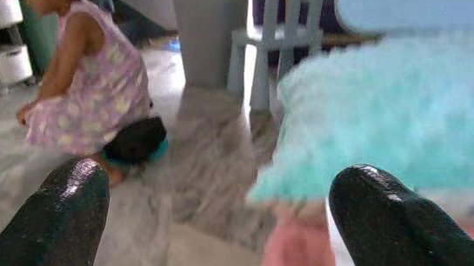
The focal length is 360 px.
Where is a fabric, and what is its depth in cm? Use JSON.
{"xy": [107, 98], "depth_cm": 103.5}
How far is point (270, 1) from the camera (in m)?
1.27
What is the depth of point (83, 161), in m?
0.10
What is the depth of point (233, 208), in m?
0.91
